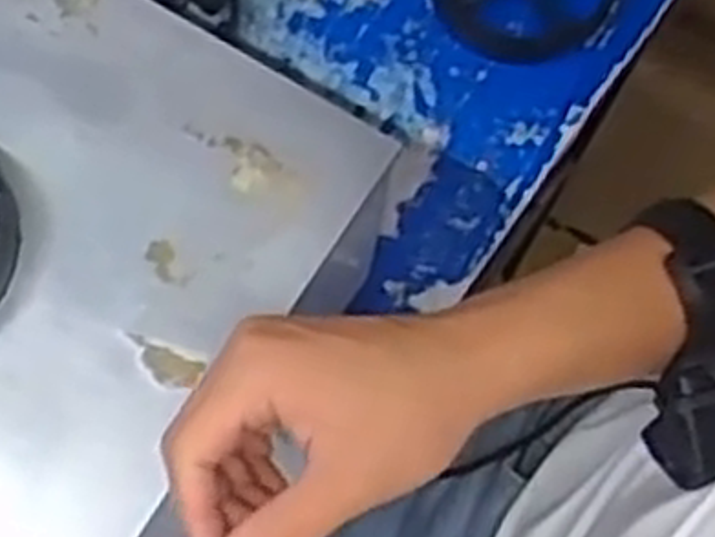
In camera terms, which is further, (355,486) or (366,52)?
(366,52)

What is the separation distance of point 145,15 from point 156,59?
2.2 cm

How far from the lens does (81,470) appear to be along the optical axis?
52.8 cm

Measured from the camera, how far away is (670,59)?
1118 mm

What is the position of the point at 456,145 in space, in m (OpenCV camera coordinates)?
(0.053, -0.067, 0.760)

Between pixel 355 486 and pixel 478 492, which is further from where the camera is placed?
pixel 478 492

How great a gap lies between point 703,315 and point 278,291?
6.33 inches

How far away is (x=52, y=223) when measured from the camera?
0.555 metres

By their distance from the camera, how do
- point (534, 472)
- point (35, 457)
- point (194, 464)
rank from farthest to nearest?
1. point (534, 472)
2. point (35, 457)
3. point (194, 464)

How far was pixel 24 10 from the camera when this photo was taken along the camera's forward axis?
0.585 metres

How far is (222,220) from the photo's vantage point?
56.1 centimetres

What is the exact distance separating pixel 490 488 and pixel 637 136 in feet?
1.871

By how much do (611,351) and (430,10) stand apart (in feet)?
1.091

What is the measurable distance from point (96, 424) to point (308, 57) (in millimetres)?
305

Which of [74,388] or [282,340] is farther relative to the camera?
[74,388]

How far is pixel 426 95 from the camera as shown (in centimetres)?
76.6

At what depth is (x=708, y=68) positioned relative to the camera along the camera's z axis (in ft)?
3.692

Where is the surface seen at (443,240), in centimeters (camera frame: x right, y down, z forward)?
(4.5, -1.5, 74.1)

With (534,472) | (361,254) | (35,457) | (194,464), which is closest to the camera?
(194,464)

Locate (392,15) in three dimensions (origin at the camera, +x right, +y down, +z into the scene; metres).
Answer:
(0.019, -0.143, 0.784)

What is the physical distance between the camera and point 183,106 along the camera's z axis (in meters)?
0.576

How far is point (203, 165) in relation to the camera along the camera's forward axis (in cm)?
56.9

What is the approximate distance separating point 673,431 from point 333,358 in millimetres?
128
